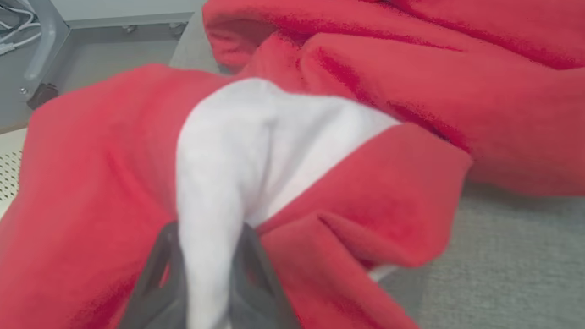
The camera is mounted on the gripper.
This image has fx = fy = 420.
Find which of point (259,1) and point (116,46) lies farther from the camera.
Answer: Point (116,46)
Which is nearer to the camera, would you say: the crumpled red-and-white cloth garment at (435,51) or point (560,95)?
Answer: Point (560,95)
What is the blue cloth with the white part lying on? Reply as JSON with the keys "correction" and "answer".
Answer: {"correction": "The cloth with the white part is red, not blue.", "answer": "a grey surface"}
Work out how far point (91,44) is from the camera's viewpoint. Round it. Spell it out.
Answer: Eighty centimetres
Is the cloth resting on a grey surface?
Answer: Yes, the cloth is lying on a grey surface.
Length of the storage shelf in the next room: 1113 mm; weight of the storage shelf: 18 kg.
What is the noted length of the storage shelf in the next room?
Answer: 1113 mm
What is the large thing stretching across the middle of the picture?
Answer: It is a crumpled piece of red cloth with a white part.
